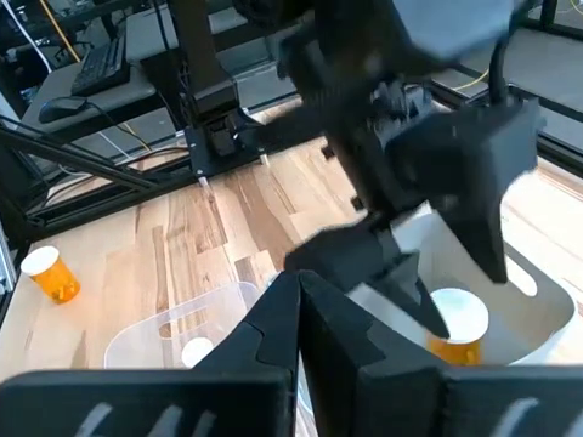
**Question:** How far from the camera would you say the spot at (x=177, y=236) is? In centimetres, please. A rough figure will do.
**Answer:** 55cm

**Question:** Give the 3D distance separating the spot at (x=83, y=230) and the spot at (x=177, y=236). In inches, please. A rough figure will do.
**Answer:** 7in

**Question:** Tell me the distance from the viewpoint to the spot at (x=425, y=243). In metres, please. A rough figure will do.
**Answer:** 0.37m

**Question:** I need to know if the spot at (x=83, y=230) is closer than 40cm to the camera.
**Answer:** no

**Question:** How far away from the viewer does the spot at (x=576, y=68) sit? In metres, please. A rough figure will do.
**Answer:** 2.47m

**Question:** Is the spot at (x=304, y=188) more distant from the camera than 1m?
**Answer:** no

